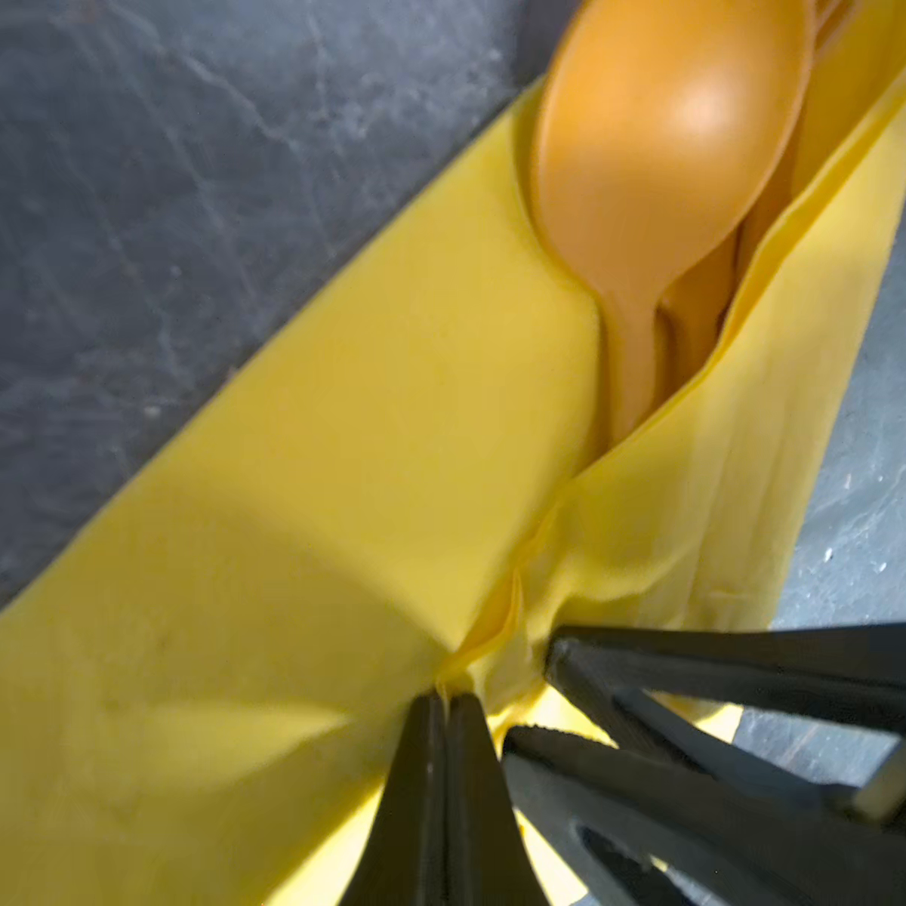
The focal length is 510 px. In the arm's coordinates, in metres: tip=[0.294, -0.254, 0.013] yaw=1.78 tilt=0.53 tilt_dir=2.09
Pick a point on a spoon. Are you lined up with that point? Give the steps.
Spoon: at (677, 80)
Spot straight below the gripper: (435, 724)
Offset right in the picture ~ 0.032 m
Offset up in the picture ~ 0.099 m
Picture right, in the arm's axes = (cos(yaw), sin(yaw)) = (cos(1.78), sin(1.78)) = (-0.208, 0.978)
Picture up, in the arm's axes = (-sin(yaw), cos(yaw)) = (-0.978, -0.208)
Move = offset right * picture right + offset up * picture up = 0.032 * (-0.208, 0.978) + 0.099 * (-0.978, -0.208) = (-0.103, 0.011) m
Target = tip + move = (0.294, -0.254) + (-0.103, 0.011) = (0.191, -0.243) m
Distance to move = sqrt((-0.103)**2 + 0.011**2) = 0.104 m
Lined up (within 0.02 m)? 0.104 >= 0.02, so no
